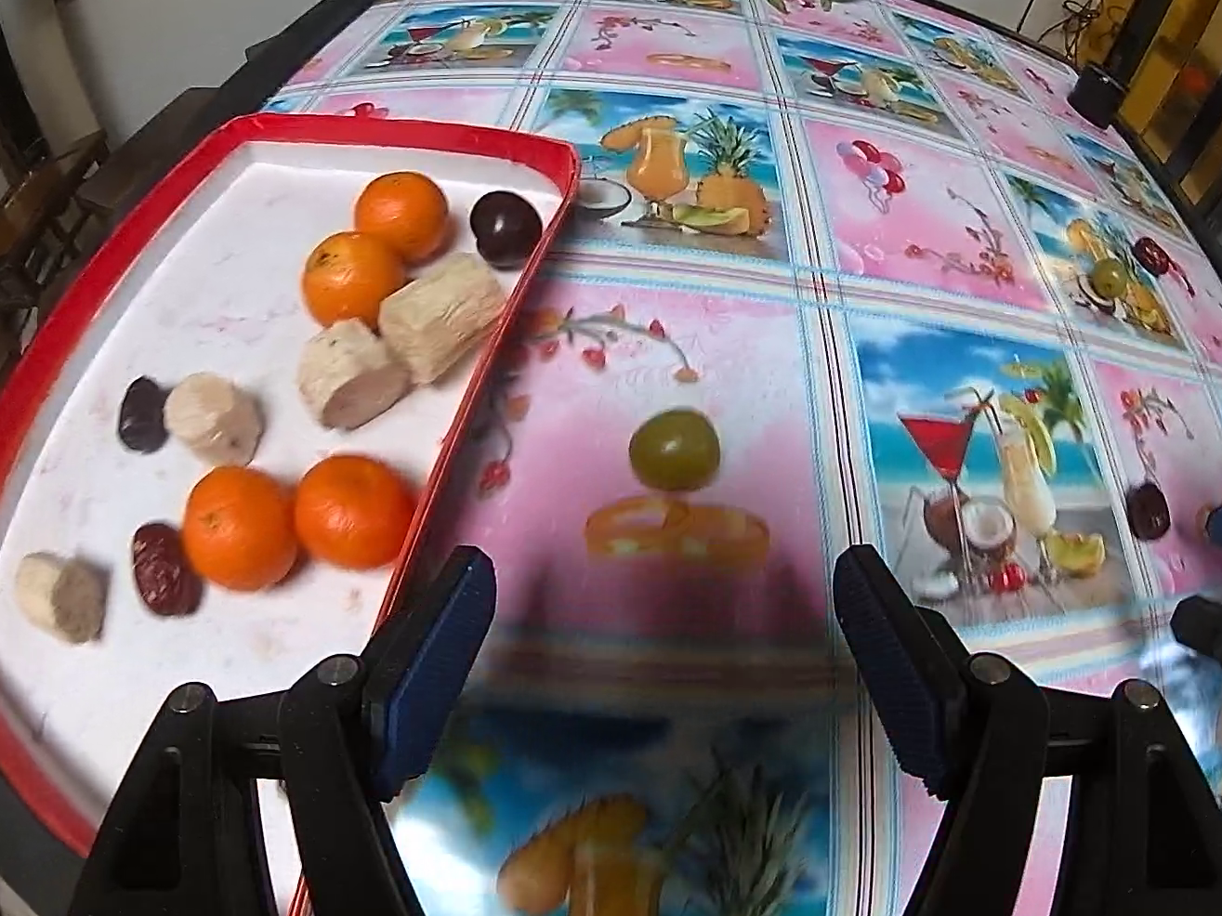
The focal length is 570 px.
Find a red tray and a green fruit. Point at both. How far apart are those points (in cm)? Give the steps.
Red tray: at (497, 315), depth: about 17.5 cm
Green fruit: at (676, 450), depth: about 16.1 cm
Gap across the image: about 7.0 cm
Depth gap = 17.5 - 16.1 = 1.4 cm
Distance = sqrt(gap across the image^2 + depth gap^2) = sqrt(7.0^2 + 1.4^2) = 7.1 cm
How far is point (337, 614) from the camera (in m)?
0.134
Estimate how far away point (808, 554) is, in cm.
16.7
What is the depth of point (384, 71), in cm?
29.4
